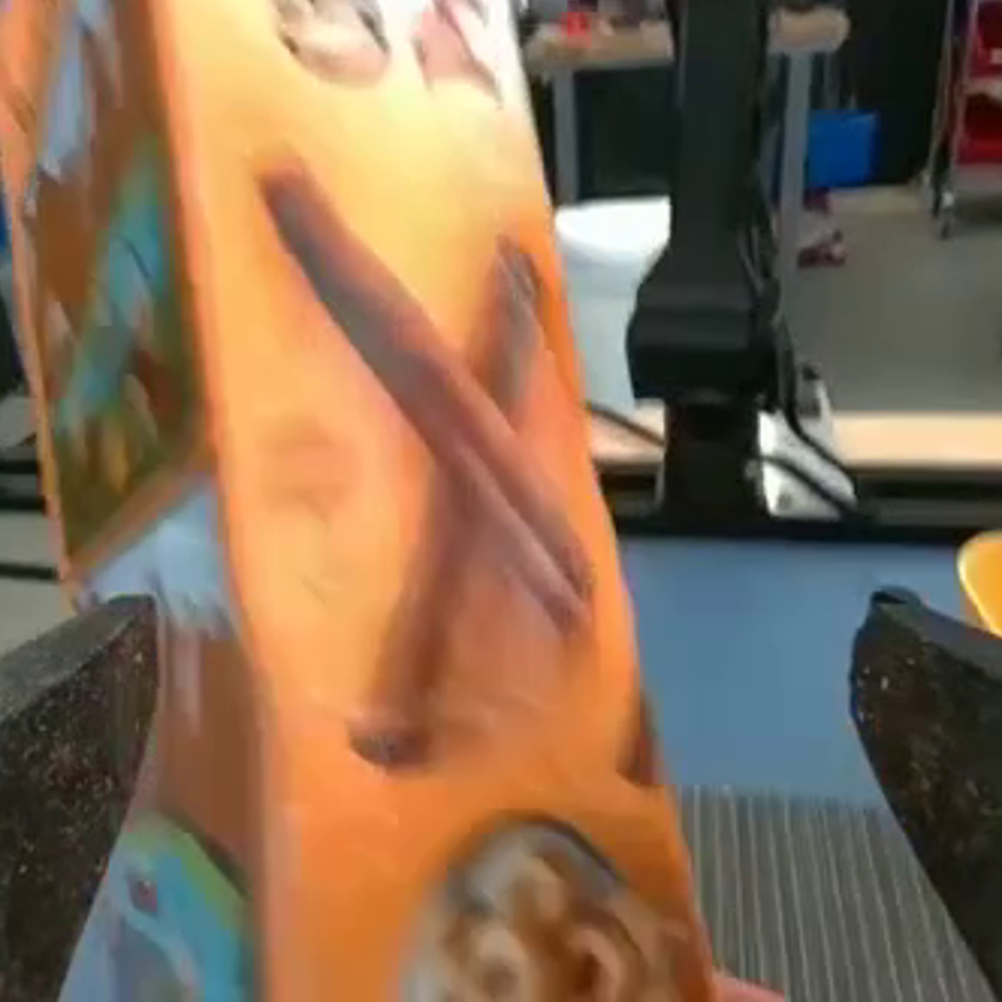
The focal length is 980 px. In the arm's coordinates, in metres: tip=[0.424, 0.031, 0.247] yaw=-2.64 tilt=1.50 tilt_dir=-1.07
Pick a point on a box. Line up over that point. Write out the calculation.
Box: at (402, 840)
Spot straight below the gripper: (524, 940)
Offset right in the picture: about -0.015 m
Offset up in the picture: about 0.005 m
Picture right, in the arm's axes = (cos(yaw), sin(yaw)) = (cos(-2.64), sin(-2.64)) = (-0.877, -0.481)
Picture up, in the arm's axes = (-sin(yaw), cos(yaw)) = (0.481, -0.877)
Move = offset right * picture right + offset up * picture up = -0.015 * (-0.877, -0.481) + 0.005 * (0.481, -0.877) = (0.016, 0.003) m
Goal = tip + move = (0.424, 0.031) + (0.016, 0.003) = (0.440, 0.034) m
Distance to move = sqrt(0.016^2 + 0.003^2) = 0.016 m
Lined up already (within 0.02 m)? 0.016 < 0.02, so yes
